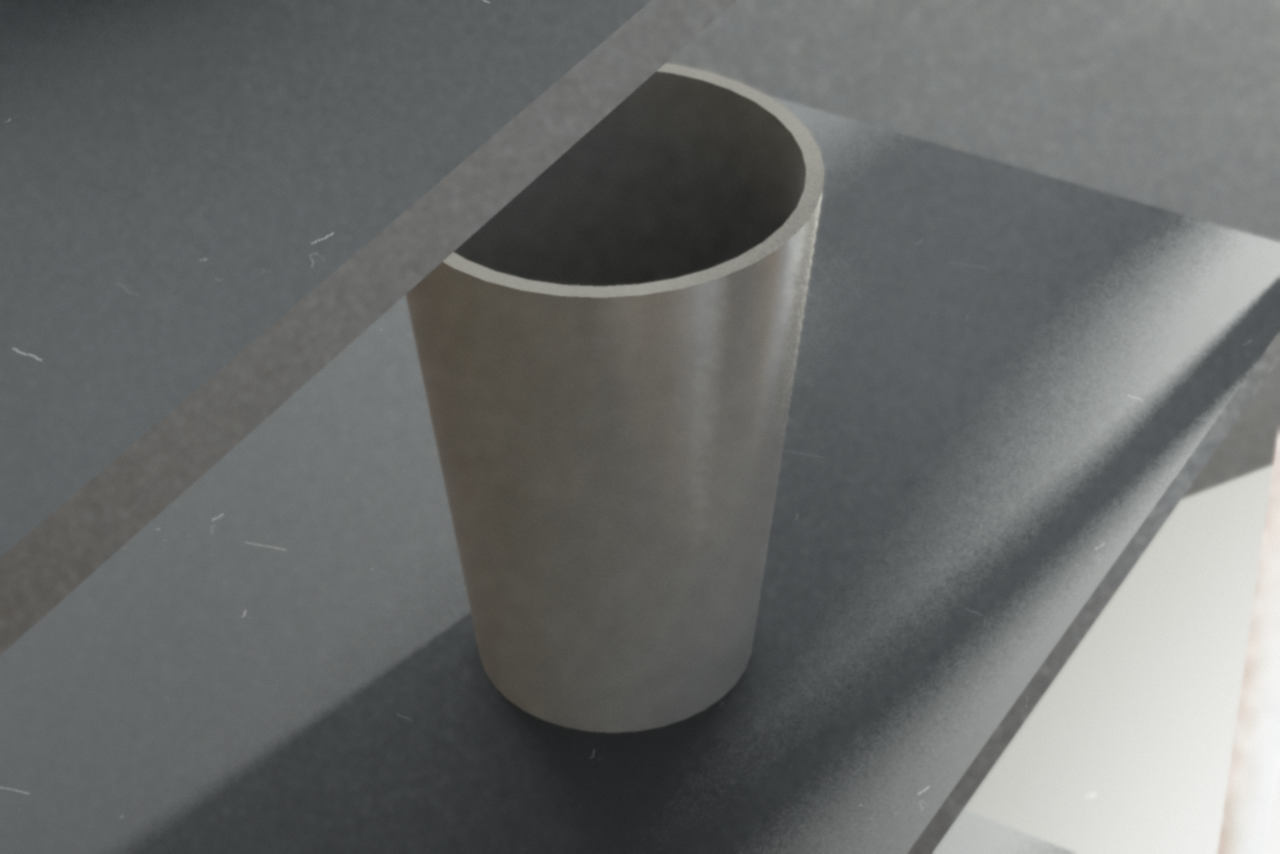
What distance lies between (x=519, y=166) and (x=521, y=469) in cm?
18.2

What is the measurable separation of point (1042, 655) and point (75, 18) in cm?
27.3

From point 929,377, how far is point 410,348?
10.8 centimetres

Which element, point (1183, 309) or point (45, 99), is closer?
point (45, 99)

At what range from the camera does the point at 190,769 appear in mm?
526

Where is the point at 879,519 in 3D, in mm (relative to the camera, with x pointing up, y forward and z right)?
(-18, 579, 46)

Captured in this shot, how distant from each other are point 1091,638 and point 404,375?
612 mm

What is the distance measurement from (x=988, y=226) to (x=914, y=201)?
0.061ft

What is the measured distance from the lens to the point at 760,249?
1.546 ft

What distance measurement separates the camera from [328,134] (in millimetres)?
306

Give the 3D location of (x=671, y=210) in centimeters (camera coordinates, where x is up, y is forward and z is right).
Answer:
(3.8, 52.8, 0.6)

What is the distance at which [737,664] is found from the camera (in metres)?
0.538

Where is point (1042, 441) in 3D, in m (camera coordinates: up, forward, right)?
(-0.003, 0.598, 0.081)

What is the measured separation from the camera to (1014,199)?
668 millimetres

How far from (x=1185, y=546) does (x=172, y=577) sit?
0.726 m

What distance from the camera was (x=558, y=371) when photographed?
0.473m

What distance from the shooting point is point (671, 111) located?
518 millimetres

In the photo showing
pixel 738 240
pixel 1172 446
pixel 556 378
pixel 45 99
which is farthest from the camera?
pixel 1172 446

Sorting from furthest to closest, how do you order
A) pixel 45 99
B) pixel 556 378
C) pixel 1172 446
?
pixel 1172 446, pixel 556 378, pixel 45 99

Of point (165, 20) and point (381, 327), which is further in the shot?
point (381, 327)

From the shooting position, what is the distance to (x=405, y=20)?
32.5cm

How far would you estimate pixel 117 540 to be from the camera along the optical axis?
0.879ft
